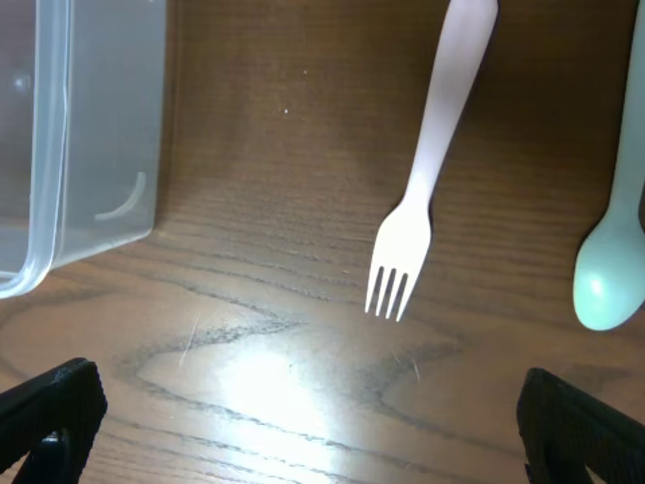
1. To set a cup down as far from the container seen at (22, 79) as possible, which side of the image should it go on, left or right?
right
2. Of the two ends of the x-interval covering the pale pink plastic fork seen at (402, 244) and the pale green spoon seen at (617, 262), which, right or left, is set by the pale green spoon seen at (617, 262)?
right
3. If the pale green spoon seen at (617, 262) should be pushed toward the pale pink plastic fork seen at (402, 244), do the fingers go on its left or right side in the camera image?
right
